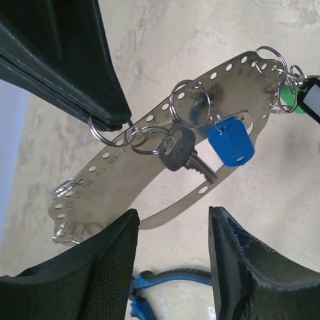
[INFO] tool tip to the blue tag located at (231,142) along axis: 3.6cm
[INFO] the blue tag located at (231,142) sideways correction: 2.9cm right
